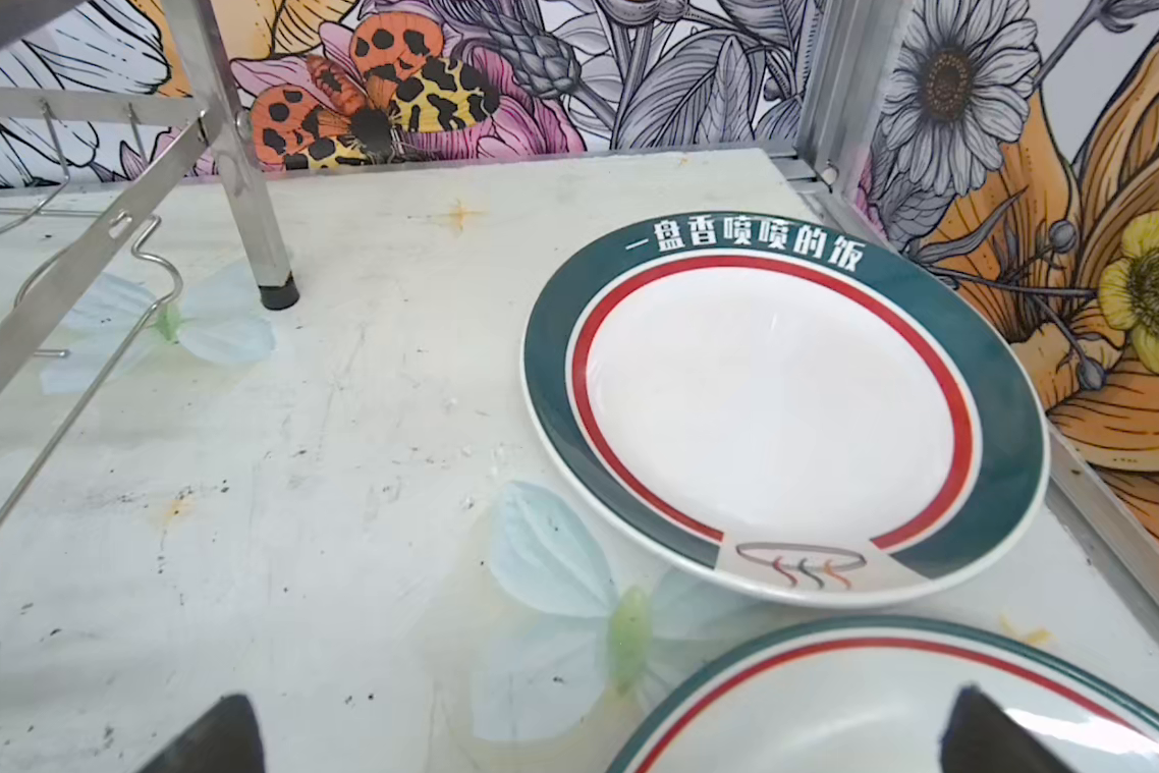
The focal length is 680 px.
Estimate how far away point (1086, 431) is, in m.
0.340
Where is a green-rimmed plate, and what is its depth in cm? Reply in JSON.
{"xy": [779, 403], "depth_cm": 28.8}
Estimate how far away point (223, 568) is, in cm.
22.4
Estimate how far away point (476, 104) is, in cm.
44.8
